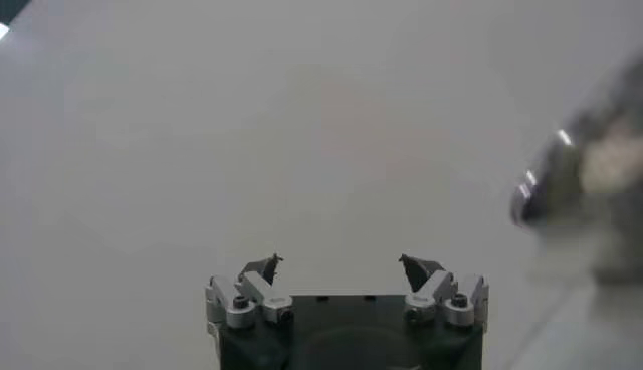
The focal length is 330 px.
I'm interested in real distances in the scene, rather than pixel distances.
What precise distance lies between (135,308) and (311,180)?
42.2cm

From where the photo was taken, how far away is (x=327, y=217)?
25.16 inches

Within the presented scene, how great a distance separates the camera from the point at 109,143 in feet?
2.141

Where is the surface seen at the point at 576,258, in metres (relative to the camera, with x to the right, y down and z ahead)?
(0.455, 0.122, 0.587)

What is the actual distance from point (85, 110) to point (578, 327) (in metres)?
0.939

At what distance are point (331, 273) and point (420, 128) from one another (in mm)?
329

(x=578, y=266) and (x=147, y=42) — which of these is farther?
(x=147, y=42)

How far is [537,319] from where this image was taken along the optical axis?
57.3cm

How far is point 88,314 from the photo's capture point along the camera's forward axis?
63.7cm

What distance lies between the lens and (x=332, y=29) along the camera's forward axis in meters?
0.667

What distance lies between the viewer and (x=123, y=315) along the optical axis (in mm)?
636

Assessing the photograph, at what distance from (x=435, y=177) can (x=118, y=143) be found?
2.056ft

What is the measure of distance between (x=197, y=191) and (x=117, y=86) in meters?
0.268

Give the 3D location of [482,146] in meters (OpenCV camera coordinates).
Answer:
(0.309, -0.084, 0.632)

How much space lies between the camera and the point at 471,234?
62.1 cm

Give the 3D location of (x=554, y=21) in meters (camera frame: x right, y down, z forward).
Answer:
(0.450, -0.326, 0.635)

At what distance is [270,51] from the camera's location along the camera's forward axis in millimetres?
664

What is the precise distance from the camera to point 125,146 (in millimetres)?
653

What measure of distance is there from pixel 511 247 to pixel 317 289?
14.53 inches
